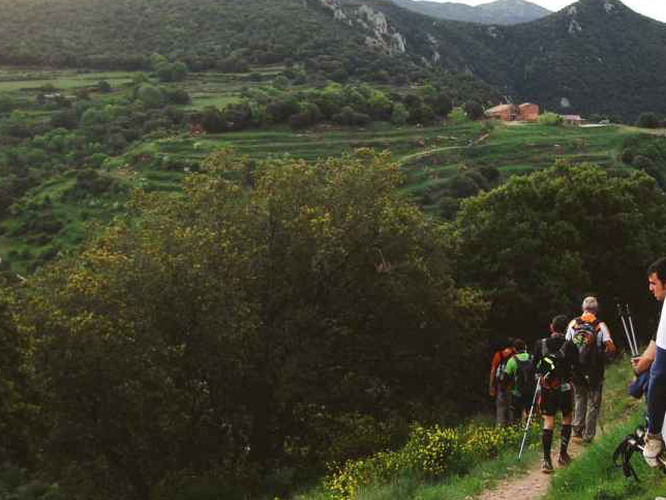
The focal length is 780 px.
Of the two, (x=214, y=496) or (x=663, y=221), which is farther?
(x=663, y=221)

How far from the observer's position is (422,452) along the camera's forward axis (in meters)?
11.0

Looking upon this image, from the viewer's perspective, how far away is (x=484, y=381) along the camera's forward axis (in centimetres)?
2557

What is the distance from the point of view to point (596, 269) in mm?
32042

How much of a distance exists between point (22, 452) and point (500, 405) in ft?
33.1

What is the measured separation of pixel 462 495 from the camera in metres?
9.40

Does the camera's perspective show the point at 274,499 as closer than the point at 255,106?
Yes

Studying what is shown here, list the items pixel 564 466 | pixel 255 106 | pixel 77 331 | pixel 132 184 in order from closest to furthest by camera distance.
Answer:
1. pixel 564 466
2. pixel 77 331
3. pixel 132 184
4. pixel 255 106

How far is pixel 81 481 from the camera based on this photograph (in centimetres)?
1881

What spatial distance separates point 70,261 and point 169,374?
717cm

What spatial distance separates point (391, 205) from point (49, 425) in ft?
35.2

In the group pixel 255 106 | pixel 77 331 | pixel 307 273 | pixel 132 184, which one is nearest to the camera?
pixel 77 331

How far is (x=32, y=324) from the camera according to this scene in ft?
62.1

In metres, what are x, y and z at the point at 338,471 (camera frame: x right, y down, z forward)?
(0.10, 3.71, 13.05)

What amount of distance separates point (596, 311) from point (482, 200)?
2383cm

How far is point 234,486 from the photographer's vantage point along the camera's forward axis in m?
14.7

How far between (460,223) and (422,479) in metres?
22.6

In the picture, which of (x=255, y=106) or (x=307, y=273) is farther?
(x=255, y=106)

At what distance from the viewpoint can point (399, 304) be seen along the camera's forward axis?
2154cm

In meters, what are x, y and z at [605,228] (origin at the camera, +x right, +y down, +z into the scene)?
(11.49, -0.92, 31.89)

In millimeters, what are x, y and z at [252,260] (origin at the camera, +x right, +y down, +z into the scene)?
(-2036, 266, 20257)

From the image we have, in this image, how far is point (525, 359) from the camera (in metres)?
12.9

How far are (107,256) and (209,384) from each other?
12.8ft
